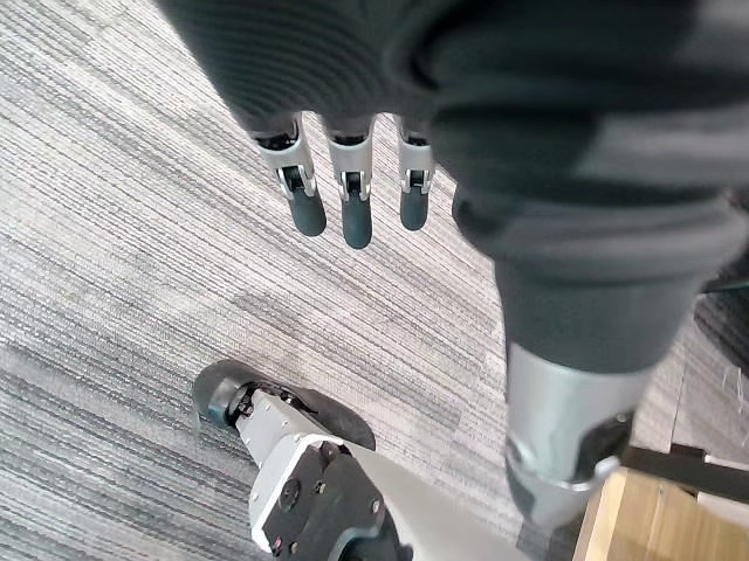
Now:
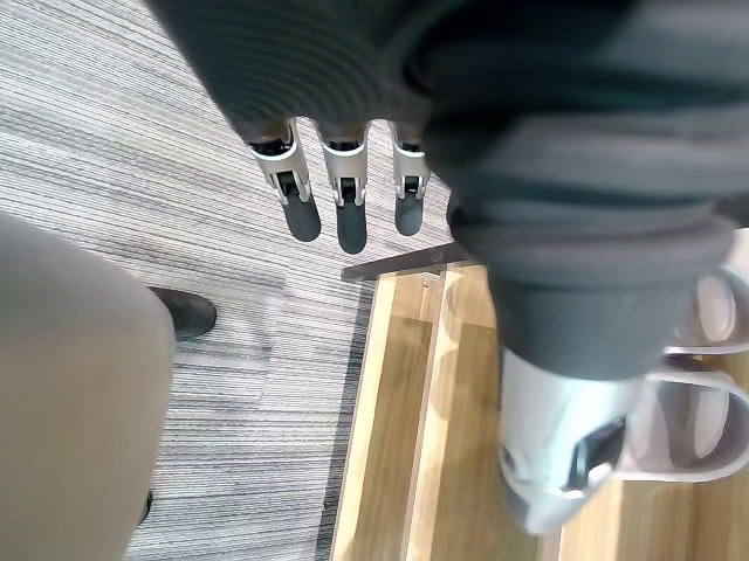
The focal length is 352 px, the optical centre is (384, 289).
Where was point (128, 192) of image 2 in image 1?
[336, 269]
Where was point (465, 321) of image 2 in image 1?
out of view
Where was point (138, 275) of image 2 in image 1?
[311, 370]
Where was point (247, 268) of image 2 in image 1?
[427, 394]
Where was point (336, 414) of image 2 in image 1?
out of view
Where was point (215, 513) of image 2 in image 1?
out of view
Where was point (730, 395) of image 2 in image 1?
out of view
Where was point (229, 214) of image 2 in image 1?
[428, 321]
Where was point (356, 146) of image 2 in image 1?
on the gripper
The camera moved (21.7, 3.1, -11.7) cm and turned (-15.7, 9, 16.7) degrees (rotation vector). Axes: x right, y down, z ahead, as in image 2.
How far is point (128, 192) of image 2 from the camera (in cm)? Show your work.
Same point in image 1: (336, 269)
Lens distortion: small
With the camera's turn undone = (336, 269) rotated by (15.7, -9, -16.7) degrees = (256, 192)
Shift in x = 256 - 128 = 128 px
Pixels from centre = 256 - 384 = -128 px
Depth = (focal length * move right - pixels from centre * move ahead) / shift = (352 * 21.7 - (-128) * (-11.7)) / 128 = (7638.4 - 1497.6) / 128 = 6140.8 / 128 = 48.0 cm
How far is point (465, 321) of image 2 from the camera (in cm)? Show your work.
Same point in image 1: out of view, so can't triangulate
Depth ≈ 40.7 cm
